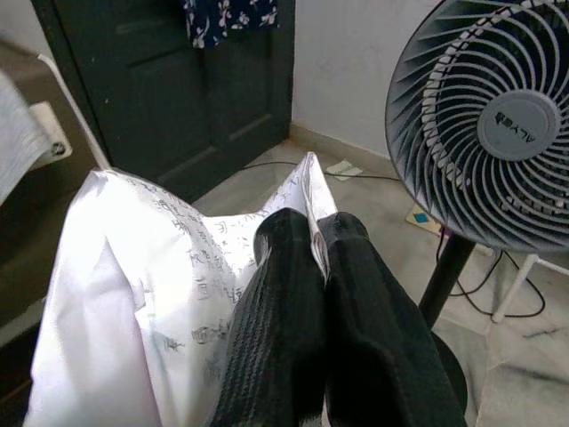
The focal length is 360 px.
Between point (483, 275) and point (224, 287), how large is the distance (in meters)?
1.092

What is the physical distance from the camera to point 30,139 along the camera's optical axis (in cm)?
28.4

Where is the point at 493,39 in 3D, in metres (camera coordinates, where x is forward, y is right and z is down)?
(0.312, 0.183, -0.149)

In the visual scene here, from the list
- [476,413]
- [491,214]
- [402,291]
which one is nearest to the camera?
[402,291]

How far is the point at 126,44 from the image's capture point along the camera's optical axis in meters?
0.852

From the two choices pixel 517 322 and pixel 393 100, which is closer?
pixel 393 100

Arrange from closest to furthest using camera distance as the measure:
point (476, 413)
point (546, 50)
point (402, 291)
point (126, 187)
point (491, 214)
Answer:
point (402, 291)
point (126, 187)
point (546, 50)
point (491, 214)
point (476, 413)

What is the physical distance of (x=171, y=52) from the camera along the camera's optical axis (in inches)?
37.13

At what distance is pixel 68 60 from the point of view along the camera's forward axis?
782 mm

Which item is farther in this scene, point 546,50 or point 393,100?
point 393,100

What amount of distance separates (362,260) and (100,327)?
0.059 metres

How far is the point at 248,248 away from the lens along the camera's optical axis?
123 mm

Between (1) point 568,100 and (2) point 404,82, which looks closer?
(1) point 568,100

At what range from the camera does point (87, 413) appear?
0.246 feet

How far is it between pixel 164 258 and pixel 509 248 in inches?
14.72

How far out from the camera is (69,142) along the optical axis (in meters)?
0.336

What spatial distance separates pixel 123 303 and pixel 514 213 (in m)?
0.383

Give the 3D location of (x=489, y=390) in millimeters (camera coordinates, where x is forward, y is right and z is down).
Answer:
(802, 459, 391)

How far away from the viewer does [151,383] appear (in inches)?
3.07

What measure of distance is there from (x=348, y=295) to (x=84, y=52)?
3.052 ft

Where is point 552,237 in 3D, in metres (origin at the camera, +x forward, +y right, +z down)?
(0.334, 0.250, 0.023)

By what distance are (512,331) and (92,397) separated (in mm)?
1053

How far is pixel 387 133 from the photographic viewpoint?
0.404 metres
